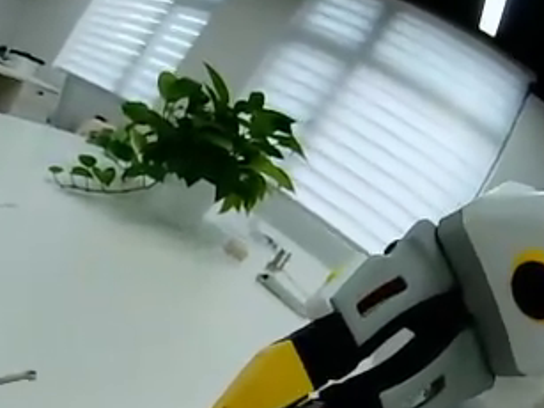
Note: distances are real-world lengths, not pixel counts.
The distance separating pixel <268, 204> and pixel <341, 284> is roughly ninety-two inches.
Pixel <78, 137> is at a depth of forty-six inches.
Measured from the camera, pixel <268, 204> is ninety-eight inches away.
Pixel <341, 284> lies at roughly five inches from the camera.
